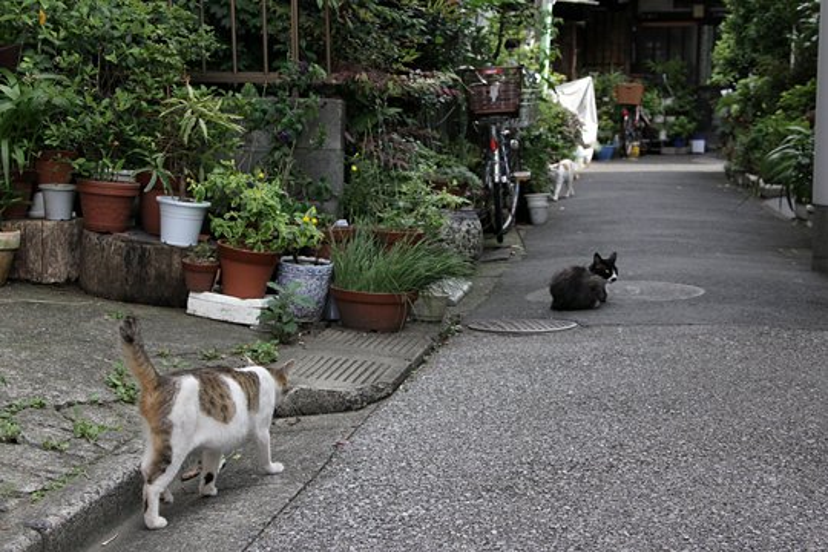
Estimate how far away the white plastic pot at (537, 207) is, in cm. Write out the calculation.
Opposite edges: (537, 192), (537, 224)
True span ~ 39.0 cm
Span in the image = 224 - 192 = 32 px
Focal length ~ 1140 px
Depth = focal length * true span / span in the image = 1140 * 39.0 / 32 = 1389.4 cm
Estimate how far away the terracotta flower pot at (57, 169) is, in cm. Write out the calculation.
Opposite edges: (36, 167), (73, 167)
True span ~ 24.1 cm
Span in the image = 73 - 36 = 37 px
Depth = focal length * true span / span in the image = 1140 * 24.1 / 37 = 742.5 cm
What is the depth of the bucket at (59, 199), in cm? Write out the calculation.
Opposite edges: (57, 183), (57, 220)
True span ~ 24.0 cm
Span in the image = 220 - 183 = 37 px
Depth = focal length * true span / span in the image = 1140 * 24.0 / 37 = 739.5 cm
